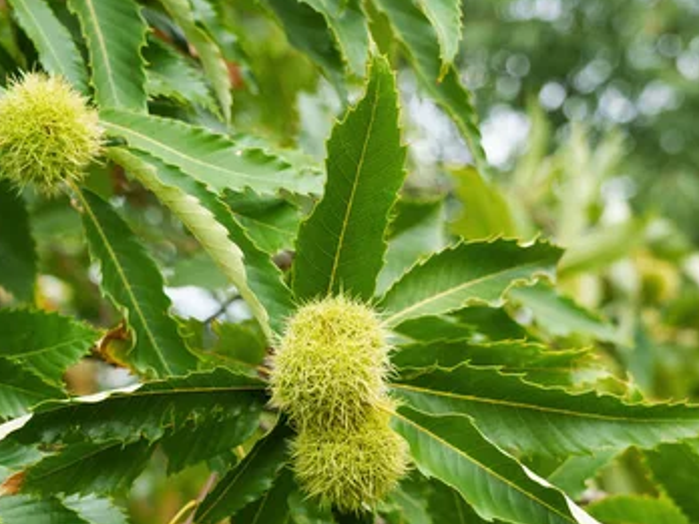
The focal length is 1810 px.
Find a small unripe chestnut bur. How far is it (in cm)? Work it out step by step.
Position in the image: (330, 364)
Opposite edges: (312, 428), (348, 298)
Apparent size = sqrt((348 - 312)^2 + (428 - 298)^2) = 135 px
Actual size: about 5.6 cm
Distance from the camera = focal length * actual size / apparent size = 1810 * 5.6 / 135 = 75.1 cm
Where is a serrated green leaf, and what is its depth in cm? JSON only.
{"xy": [549, 414], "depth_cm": 78.2}
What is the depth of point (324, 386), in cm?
74.2
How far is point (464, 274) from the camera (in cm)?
87.0
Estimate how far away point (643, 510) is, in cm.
101.3
